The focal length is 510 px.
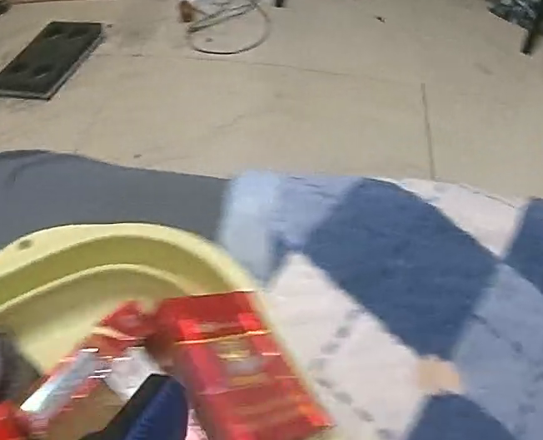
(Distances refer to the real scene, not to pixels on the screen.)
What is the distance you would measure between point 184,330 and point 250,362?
3.4 cm

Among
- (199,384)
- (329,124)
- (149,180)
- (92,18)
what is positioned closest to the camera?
(199,384)

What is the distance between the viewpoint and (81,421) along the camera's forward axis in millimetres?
224

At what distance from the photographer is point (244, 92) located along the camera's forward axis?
1.225m

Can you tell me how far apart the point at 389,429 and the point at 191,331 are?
122mm

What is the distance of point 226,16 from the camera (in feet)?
4.848

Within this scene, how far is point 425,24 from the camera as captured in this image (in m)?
1.479

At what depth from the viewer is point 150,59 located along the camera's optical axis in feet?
4.340

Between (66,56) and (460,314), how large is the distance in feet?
4.274

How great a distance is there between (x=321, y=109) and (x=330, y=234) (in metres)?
0.890

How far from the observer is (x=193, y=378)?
0.724 ft

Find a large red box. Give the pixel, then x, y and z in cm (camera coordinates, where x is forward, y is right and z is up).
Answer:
[239,383], at (22.4, -1.7, -7.3)

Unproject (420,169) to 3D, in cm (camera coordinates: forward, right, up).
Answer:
(106.3, 31.8, 11.1)

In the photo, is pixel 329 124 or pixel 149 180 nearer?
pixel 149 180

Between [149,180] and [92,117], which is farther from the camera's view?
[92,117]

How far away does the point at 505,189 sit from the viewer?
3.378 feet

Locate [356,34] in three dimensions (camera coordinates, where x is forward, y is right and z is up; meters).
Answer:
(1.420, 0.232, 0.546)

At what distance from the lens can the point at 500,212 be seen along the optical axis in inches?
13.86

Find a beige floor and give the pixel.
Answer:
(406,83)
